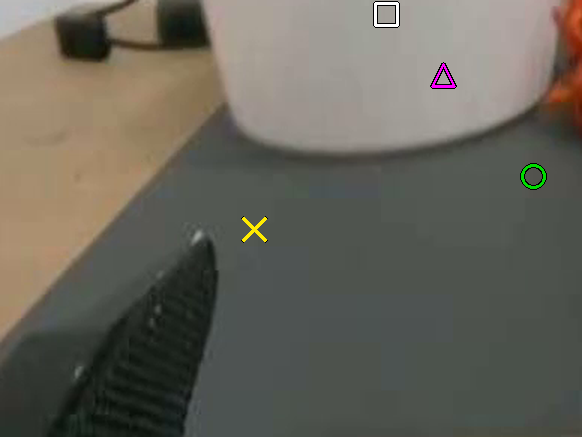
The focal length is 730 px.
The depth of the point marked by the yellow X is 310 mm.
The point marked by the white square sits 318 mm from the camera.
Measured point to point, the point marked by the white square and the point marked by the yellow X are 90 mm apart.
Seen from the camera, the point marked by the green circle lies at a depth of 301 mm.
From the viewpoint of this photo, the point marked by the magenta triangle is 329 mm away.
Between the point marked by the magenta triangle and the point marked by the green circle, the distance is 57 mm.
